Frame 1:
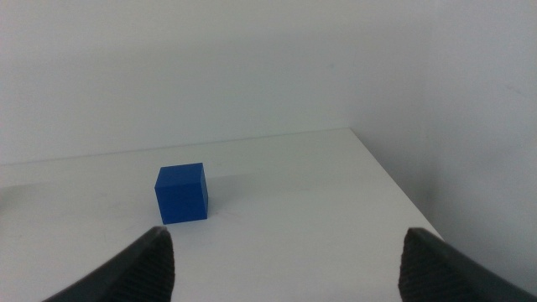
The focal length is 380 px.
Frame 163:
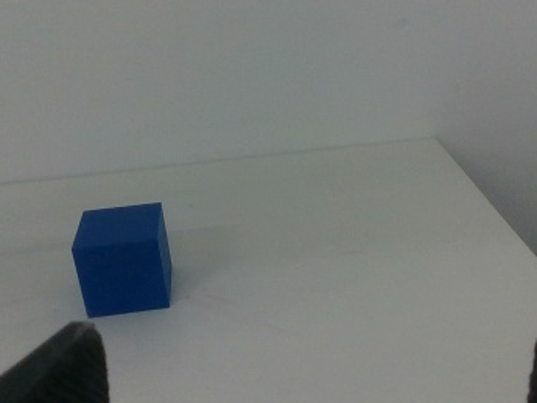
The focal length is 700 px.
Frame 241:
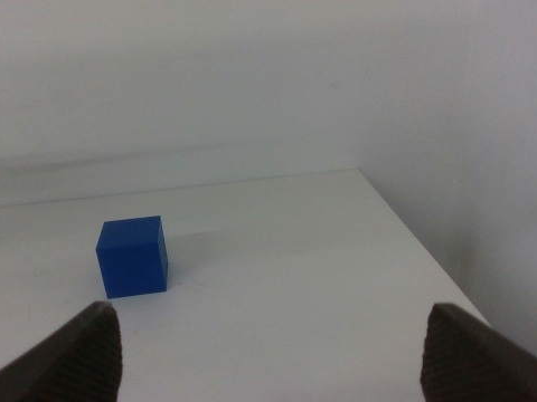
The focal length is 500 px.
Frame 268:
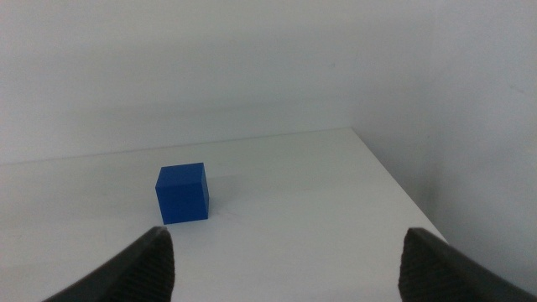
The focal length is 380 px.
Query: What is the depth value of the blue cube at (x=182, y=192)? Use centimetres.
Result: approx. 43.3 cm
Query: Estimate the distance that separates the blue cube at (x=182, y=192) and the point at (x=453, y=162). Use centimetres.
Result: approx. 43.8 cm
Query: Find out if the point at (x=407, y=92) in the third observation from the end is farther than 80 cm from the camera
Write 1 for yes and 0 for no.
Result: 0
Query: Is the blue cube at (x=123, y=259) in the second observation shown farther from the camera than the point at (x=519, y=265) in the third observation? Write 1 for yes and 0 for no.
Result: 0
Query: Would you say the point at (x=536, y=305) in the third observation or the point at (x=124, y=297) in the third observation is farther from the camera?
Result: the point at (x=536, y=305) in the third observation
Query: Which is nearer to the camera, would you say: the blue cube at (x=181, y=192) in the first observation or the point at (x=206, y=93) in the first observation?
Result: the blue cube at (x=181, y=192) in the first observation
